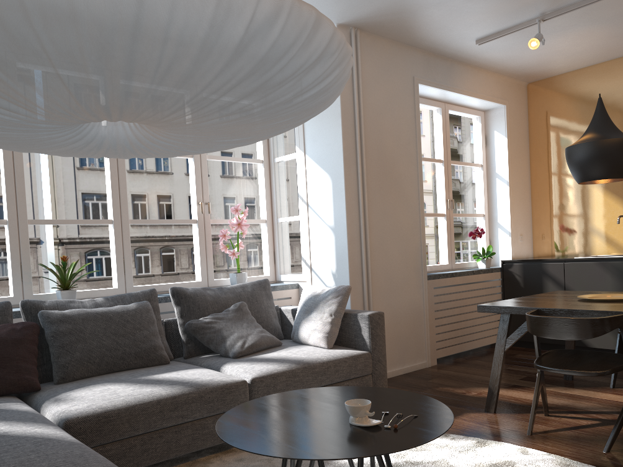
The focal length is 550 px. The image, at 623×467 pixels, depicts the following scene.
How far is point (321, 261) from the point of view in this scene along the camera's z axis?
14.7 ft

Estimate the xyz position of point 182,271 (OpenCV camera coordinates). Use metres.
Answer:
(-12.30, 3.61, 52.07)

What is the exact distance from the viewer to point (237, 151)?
177 ft

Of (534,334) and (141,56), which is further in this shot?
(534,334)

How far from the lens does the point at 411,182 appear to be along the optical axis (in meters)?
4.78

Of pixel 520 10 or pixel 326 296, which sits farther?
pixel 520 10

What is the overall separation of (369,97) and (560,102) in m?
2.55

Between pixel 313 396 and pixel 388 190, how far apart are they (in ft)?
8.70

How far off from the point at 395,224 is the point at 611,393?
2.01 metres

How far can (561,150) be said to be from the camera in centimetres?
585

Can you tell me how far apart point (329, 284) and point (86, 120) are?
3096 mm

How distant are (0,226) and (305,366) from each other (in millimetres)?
55622

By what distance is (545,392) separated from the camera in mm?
3210

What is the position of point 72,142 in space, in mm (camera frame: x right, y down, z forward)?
(-760, -288, 1772)

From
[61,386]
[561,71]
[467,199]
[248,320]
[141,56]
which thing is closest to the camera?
[141,56]

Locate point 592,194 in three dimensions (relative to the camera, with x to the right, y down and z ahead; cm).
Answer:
(285, -39, 560)

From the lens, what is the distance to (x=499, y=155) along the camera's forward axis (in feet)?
19.3

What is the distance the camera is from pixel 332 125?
4.35 m

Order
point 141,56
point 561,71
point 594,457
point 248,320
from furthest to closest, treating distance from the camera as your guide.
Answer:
point 561,71
point 248,320
point 594,457
point 141,56

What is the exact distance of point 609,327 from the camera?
2692 mm

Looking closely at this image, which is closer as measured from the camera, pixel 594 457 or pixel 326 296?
pixel 594 457

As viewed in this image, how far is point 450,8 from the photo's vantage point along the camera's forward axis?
412cm

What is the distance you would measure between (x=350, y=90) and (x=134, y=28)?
3367 mm
